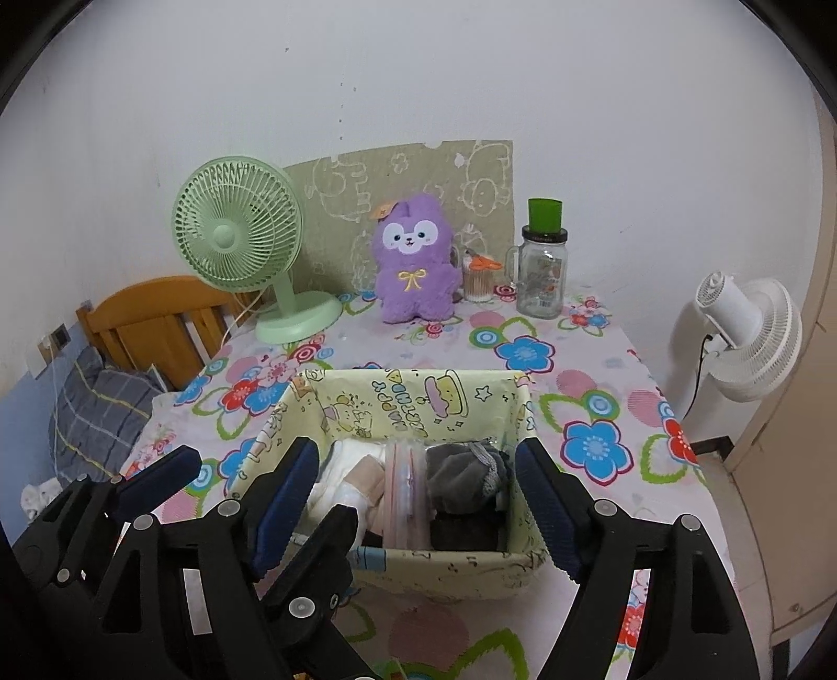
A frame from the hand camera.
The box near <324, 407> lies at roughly 28.8 centimeters from the camera.
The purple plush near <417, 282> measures 12.1 centimeters across.
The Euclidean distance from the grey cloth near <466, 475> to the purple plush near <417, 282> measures 34.8 centimeters.
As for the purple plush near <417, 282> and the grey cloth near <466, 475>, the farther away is the purple plush.
